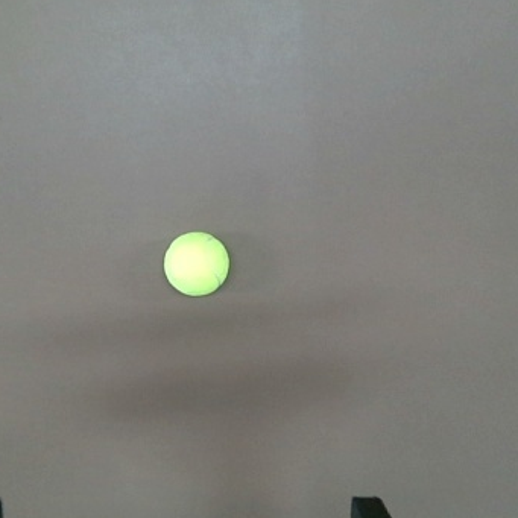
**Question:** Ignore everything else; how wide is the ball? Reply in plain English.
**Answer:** About 6.8 centimetres, judging by the image.

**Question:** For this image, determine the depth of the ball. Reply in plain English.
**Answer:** Estimated at 59.0 centimetres.

